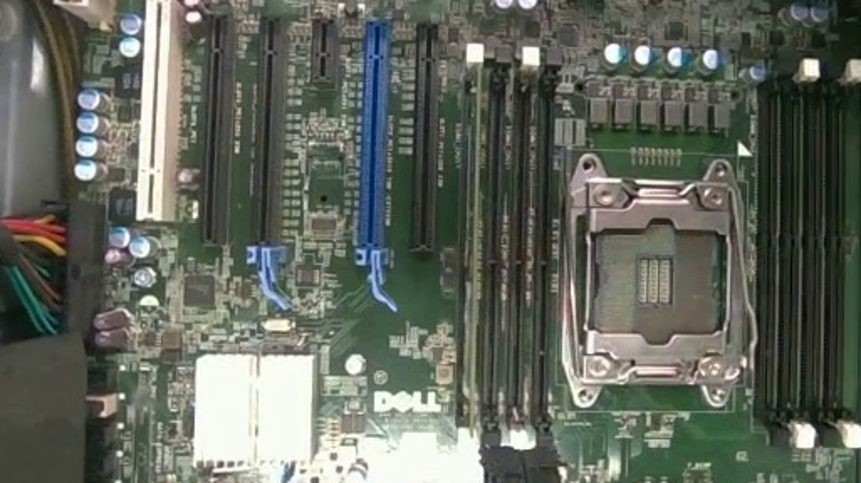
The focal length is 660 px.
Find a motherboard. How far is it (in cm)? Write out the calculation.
Pixel: (450, 193)
Endpoints: (107, 265), (854, 242)
Size in the image = sqrt((854 - 107)^2 + (265 - 242)^2) = 747 px
Real size ≈ 30.4 cm
Depth = focal length * real size / size in the image = 660 * 30.4 / 747 = 26.9 cm
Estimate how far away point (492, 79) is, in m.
0.263
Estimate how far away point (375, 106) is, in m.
0.267
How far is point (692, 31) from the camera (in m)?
0.281
